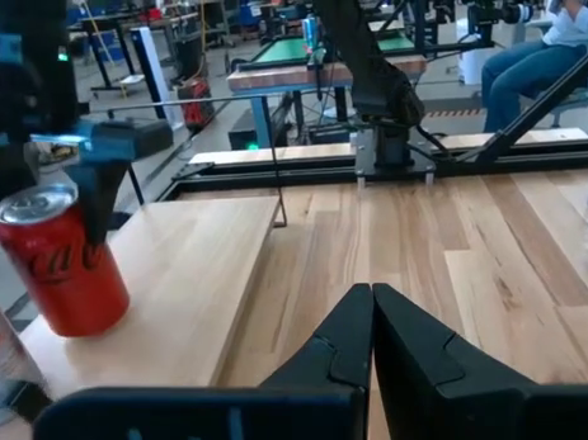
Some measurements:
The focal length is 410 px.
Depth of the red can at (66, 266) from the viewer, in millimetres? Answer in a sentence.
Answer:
From where the picture was taken, the red can at (66, 266) is about 312 millimetres away.
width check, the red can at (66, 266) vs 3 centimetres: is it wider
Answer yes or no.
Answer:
yes
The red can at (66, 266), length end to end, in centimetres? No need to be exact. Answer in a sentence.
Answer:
The maximum extent of the red can at (66, 266) is roughly 13 centimetres.
